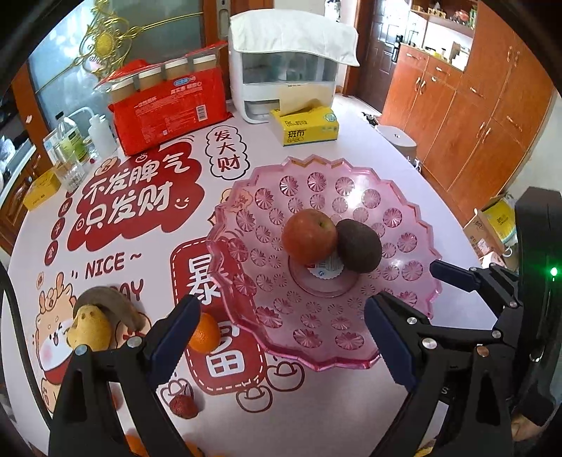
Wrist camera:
Is the width of the red apple larger than 10 cm?
Options: No | Yes

No

Would a person carrying the small orange fruit at (206,338) over to the yellow tissue box at (317,124) have to move it toward the right or the left side of the photo?
Options: left | right

right

Assuming the yellow tissue box at (317,124) stays put, should the red apple be carried down or up in the picture to reach it?
Options: down | up

up

relative to the red apple, is the small orange fruit at (206,338) left or right in the picture?
Options: left | right

left

quick one: in the image, would the yellow tissue box at (317,124) go down or up to get to the small orange fruit at (206,338)?
Options: up | down

down

in terms of distance from the camera, is the yellow tissue box at (317,124) farther or closer than the red apple?
Options: closer | farther

farther

Look at the small orange fruit at (206,338). Is the yellow tissue box at (317,124) farther from the camera than that, or closer?
Options: closer | farther

farther

